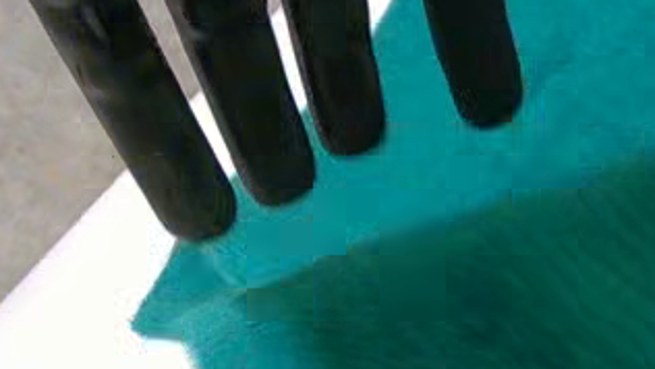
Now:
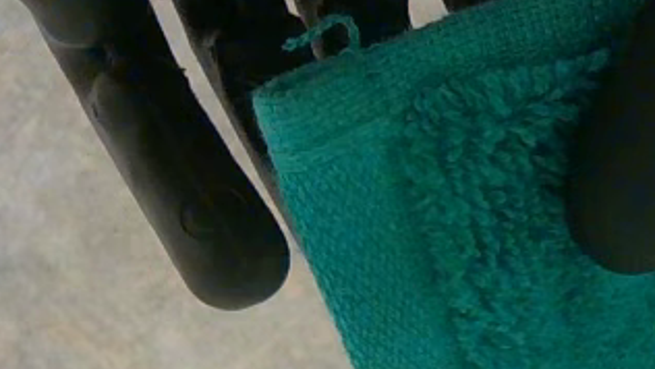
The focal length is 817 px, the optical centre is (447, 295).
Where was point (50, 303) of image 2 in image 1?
out of view
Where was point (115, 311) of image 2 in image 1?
out of view
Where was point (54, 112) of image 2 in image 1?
out of view
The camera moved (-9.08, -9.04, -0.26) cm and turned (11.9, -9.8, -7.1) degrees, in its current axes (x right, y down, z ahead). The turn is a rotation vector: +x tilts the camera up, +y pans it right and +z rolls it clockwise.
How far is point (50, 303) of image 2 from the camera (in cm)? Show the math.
Match in image 1: out of view, so can't triangulate
Depth by eye ≈ 64.1 cm
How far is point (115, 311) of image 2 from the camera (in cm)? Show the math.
Match in image 1: out of view, so can't triangulate
Depth by eye ≈ 65.3 cm
